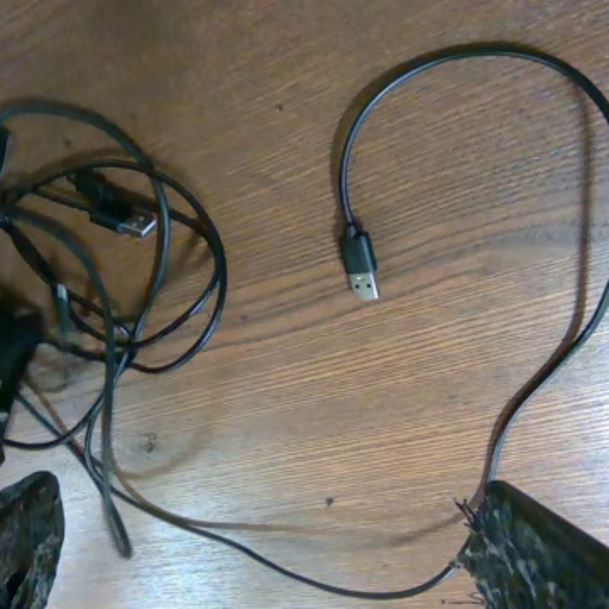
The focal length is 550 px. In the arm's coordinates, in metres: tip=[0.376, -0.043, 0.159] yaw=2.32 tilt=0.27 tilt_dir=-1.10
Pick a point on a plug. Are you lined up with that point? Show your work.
Plug: pixel (356, 246)
Going straight down, the gripper lands at: (371, 262)
Gap right in the picture ≈ -0.007 m
Gap up in the picture ≈ 0.007 m
Picture right, in the arm's axes = (cos(yaw), sin(yaw)) = (cos(2.32), sin(2.32)) = (-0.681, 0.732)
Picture up, in the arm's axes = (-sin(yaw), cos(yaw)) = (-0.732, -0.681)
Move = gap right * picture right + gap up * picture up = -0.007 * (-0.681, 0.732) + 0.007 * (-0.732, -0.681) = (0.000, -0.010) m
Goal = tip + move = (0.376, -0.043) + (0.000, -0.010) = (0.376, -0.053) m
Distance to move = sqrt(0.000^2 + (-0.010)^2) = 0.010 m
Lined up (within 0.02 m)? 0.010 < 0.02, so yes
